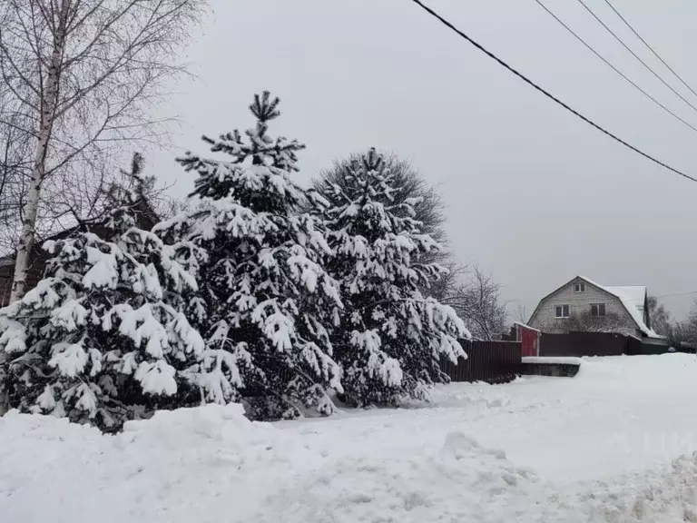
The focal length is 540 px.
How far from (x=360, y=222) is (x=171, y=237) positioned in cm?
400

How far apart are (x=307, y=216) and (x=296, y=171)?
0.95 metres

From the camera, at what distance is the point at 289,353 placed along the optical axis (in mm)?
8688

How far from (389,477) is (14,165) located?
7.49 m

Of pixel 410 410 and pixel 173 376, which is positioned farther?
pixel 410 410

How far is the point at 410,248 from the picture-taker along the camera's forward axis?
11.1m

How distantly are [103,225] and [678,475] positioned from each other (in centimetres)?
792

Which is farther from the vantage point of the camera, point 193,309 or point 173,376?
point 193,309

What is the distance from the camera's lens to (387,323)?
439 inches

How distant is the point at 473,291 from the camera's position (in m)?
39.2

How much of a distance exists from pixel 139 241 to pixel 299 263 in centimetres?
246

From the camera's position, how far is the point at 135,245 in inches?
317

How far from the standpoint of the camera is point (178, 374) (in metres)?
7.89

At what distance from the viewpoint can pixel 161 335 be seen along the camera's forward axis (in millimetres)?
7193

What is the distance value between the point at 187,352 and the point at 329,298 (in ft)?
9.12

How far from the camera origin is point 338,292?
10.0 metres

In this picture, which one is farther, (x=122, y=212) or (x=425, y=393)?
(x=425, y=393)

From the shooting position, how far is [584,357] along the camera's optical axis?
3005 cm

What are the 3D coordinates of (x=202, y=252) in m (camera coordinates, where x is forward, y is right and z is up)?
(8.92, -2.36, 0.14)

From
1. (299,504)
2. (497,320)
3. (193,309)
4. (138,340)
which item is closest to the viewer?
(299,504)

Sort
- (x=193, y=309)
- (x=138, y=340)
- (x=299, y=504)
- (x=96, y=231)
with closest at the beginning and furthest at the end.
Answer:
(x=299, y=504)
(x=138, y=340)
(x=193, y=309)
(x=96, y=231)

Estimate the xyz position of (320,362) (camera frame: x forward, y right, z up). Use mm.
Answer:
(9485, -475, -1769)

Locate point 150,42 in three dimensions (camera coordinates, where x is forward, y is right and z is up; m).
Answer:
(9.15, -3.27, 3.63)
